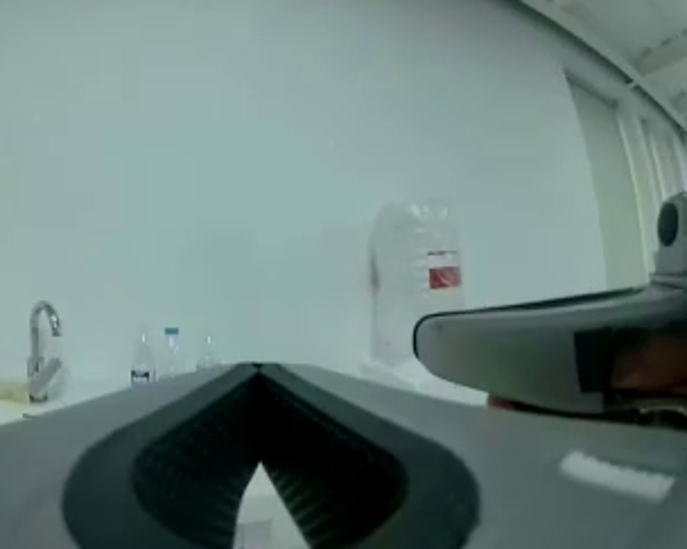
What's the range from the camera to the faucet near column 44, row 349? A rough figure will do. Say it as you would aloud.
Sixty-four centimetres
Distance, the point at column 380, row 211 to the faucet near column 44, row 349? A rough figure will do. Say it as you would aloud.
One hundred one centimetres
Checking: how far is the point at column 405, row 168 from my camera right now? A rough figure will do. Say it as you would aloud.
One hundred twenty-four centimetres
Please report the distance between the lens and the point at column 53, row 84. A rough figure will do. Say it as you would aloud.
Sixty-five centimetres
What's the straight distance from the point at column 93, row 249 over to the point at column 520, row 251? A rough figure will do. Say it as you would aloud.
One hundred sixty-eight centimetres
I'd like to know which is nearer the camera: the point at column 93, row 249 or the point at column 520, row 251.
The point at column 93, row 249
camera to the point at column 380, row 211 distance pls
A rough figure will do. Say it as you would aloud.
One hundred seven centimetres
